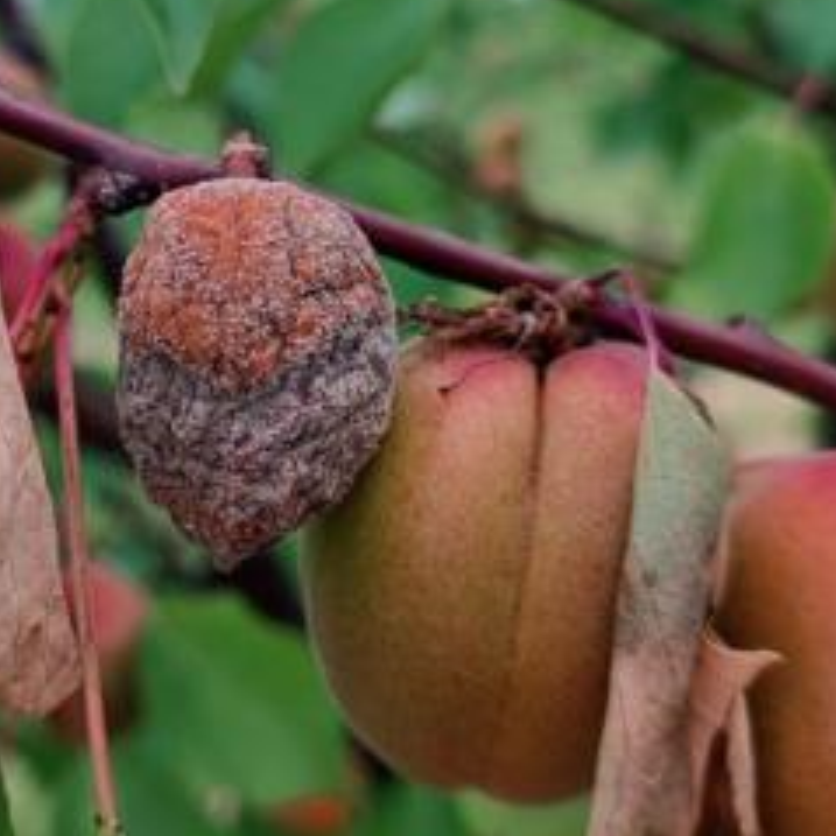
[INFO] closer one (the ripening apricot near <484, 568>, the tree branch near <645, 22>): ripening apricot
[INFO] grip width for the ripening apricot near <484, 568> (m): 0.034
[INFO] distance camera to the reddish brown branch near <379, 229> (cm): 37.6
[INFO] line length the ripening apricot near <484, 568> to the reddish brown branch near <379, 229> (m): 0.040
